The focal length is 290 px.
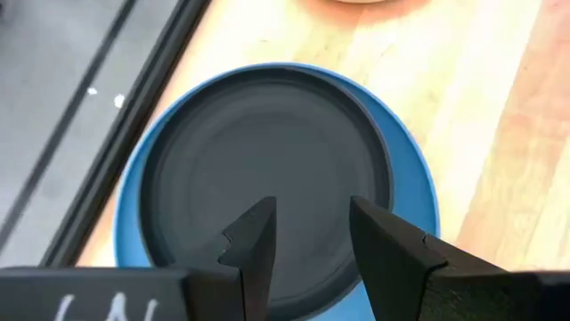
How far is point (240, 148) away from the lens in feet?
0.829

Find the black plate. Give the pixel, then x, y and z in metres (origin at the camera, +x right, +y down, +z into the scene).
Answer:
(268, 169), at (-0.016, 0.005, 0.247)

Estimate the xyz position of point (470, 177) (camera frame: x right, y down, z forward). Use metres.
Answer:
(0.145, 0.011, 0.227)

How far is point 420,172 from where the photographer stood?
0.216 metres

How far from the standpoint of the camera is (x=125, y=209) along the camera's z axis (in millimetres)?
264

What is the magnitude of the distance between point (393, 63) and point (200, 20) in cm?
20.2

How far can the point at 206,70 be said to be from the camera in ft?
0.952

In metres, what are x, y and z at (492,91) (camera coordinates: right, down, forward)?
(0.171, -0.060, 0.237)

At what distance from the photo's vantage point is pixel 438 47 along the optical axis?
25.3cm

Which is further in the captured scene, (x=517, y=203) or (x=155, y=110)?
(x=155, y=110)

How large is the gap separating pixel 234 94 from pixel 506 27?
0.244m

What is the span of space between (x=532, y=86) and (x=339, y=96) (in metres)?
0.156

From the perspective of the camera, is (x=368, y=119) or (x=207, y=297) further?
(x=368, y=119)

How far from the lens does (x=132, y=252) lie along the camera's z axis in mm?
256

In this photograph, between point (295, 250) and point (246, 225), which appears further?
point (295, 250)

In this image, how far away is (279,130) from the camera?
0.829 ft

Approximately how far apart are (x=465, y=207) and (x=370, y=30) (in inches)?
6.92

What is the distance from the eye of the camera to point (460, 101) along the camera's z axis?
240 mm
